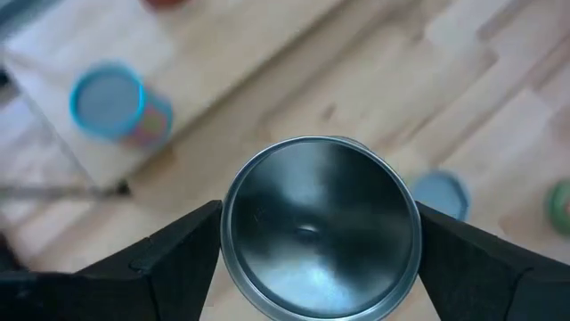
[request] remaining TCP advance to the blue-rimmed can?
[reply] 0.13 metres
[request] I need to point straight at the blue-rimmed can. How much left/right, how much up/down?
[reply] 0.14 metres to the left / 0.01 metres up
